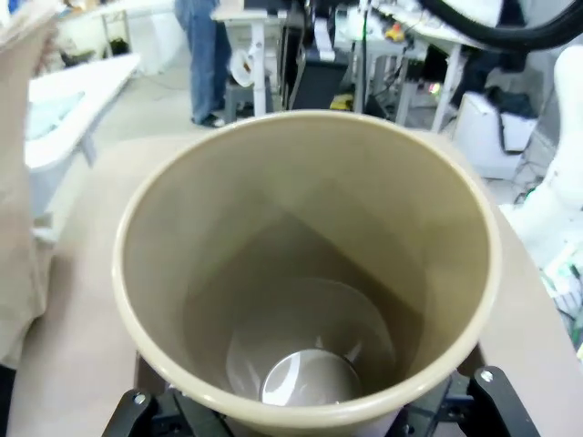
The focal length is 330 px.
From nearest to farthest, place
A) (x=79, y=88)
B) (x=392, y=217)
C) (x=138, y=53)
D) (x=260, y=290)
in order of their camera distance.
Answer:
(x=392, y=217) < (x=260, y=290) < (x=79, y=88) < (x=138, y=53)

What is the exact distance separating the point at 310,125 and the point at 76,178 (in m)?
2.25

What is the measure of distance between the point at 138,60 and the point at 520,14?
2458 mm

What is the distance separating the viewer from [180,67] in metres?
3.11

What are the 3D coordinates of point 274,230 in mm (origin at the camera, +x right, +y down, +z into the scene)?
(-7, 3, 131)

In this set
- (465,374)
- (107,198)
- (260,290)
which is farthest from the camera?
(107,198)

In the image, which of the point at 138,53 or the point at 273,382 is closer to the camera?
the point at 273,382

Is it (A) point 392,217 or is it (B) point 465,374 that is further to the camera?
(B) point 465,374

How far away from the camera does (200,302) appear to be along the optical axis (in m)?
0.12

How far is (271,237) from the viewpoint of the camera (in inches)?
5.21

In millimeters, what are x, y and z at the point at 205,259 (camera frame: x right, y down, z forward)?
(-32, 13, 119)

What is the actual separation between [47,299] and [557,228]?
0.74 metres

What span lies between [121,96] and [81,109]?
8.255ft

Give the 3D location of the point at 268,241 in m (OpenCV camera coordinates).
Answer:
(-0.009, 0.007, 0.133)

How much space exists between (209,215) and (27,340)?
0.30 m

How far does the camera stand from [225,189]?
113mm

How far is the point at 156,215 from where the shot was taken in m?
0.09

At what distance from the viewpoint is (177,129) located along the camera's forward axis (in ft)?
7.22

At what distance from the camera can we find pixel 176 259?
10.4 centimetres

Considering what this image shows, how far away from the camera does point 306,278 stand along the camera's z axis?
0.459 feet

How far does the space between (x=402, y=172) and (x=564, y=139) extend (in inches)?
20.52

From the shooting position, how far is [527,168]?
2.08 meters

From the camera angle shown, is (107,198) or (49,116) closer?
(107,198)
